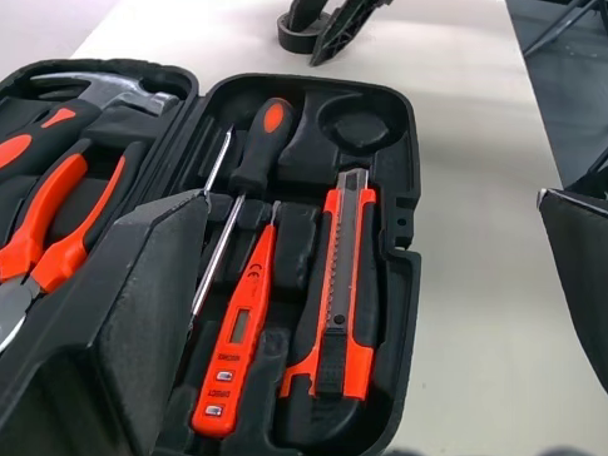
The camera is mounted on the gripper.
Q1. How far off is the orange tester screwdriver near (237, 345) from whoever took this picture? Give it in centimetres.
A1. 21.4 cm.

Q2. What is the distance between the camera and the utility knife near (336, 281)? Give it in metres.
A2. 0.236 m.

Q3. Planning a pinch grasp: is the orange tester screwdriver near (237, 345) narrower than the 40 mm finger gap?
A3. Yes.

